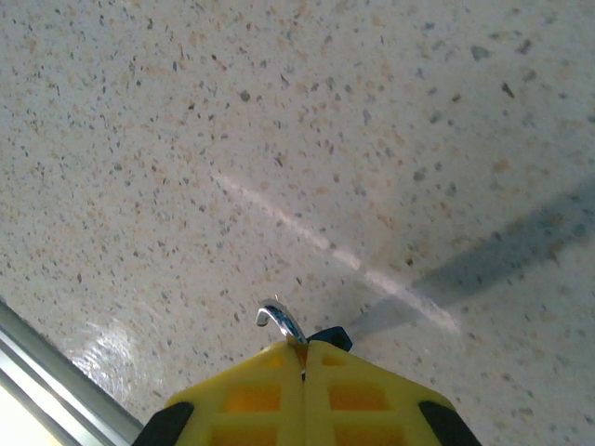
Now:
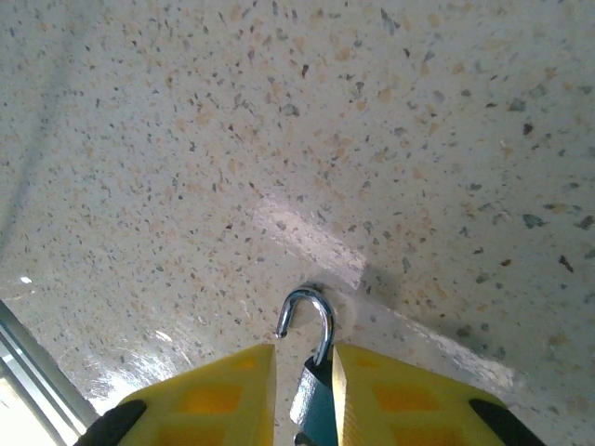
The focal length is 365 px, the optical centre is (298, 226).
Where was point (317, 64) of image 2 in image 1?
out of view
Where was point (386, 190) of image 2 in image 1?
[347, 42]
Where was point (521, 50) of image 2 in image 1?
out of view
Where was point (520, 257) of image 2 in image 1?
[468, 91]
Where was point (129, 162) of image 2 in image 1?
[80, 51]
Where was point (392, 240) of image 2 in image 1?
[353, 92]
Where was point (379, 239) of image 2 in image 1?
[341, 94]
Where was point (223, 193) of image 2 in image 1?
[184, 71]
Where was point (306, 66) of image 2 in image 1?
out of view
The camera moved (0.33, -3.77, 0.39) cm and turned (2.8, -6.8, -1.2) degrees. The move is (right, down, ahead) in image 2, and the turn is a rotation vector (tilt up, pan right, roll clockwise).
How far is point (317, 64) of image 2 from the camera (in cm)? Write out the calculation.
Match in image 1: out of view, so can't triangulate
Estimated depth ≈ 10.2 cm
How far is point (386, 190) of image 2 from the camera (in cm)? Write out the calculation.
Match in image 1: (347, 42)
Lens distortion: small
Corrected for the turn = (347, 42) rotated by (-2.8, 6.8, 1.2) degrees = (394, 61)
Parallax in y = 61 - 190 = -129 px
Pixels from centre = 61 - 226 = -165 px
Depth = (focal length * move down - pixels from centre * move ahead) / parallax = (365 * (-3.77) - (-165) * 0.39) / (-129) = (-1376.05 - (-64.35)) / (-129) = -1311.7 / (-129) = 10.2 cm
